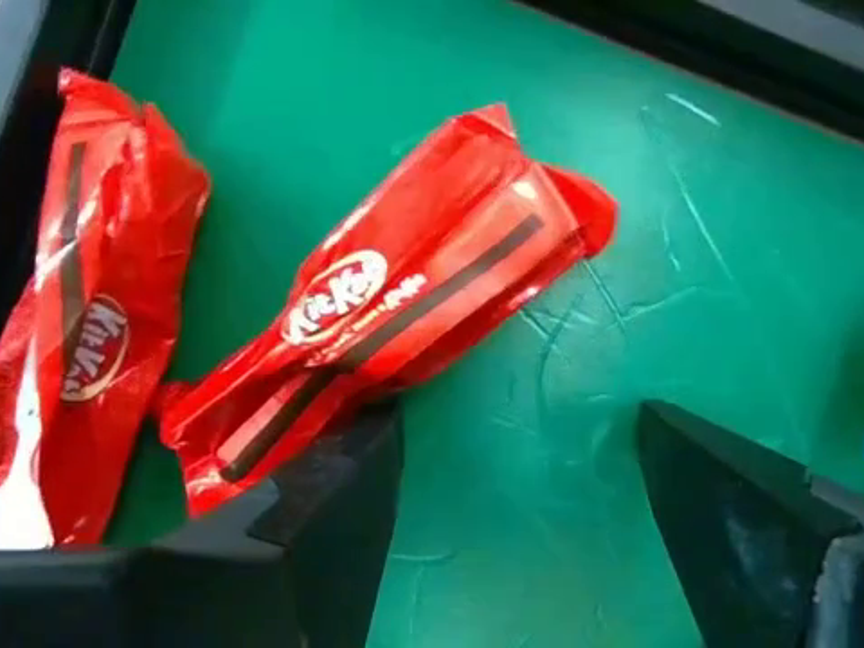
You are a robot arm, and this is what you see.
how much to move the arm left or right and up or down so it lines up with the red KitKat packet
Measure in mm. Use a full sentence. For a straight-on approach to the red KitKat packet, shift the end effector 24 millimeters left and 29 millimeters up.
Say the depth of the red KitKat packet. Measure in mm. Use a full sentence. From the lens, the red KitKat packet is about 88 millimeters away.
